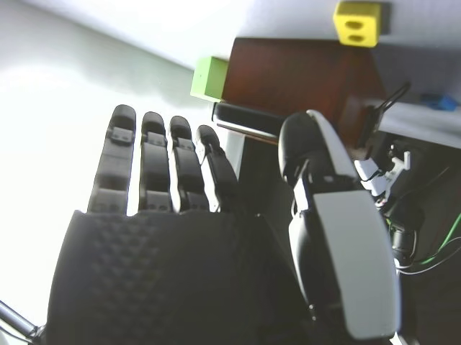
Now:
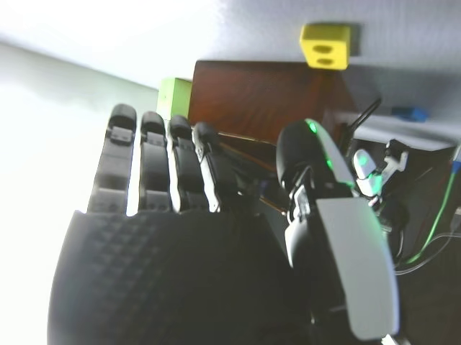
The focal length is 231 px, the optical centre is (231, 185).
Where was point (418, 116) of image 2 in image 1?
[447, 104]
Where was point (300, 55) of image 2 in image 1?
[333, 32]
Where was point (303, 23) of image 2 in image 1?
[337, 0]
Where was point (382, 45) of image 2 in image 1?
[410, 23]
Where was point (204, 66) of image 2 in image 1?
[241, 43]
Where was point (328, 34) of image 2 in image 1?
[360, 9]
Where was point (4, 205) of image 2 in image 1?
[49, 168]
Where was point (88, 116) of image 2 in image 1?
[126, 92]
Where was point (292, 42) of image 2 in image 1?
[326, 18]
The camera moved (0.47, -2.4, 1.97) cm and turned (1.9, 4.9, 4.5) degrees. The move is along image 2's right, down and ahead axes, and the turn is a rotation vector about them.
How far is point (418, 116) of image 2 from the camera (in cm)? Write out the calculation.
In image 1: (447, 104)
Lens distortion: too large to triangulate
Depth by eye ≈ 24.1 cm
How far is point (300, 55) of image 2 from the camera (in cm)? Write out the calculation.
In image 1: (333, 32)
Lens distortion: too large to triangulate
Depth by eye ≈ 16.1 cm
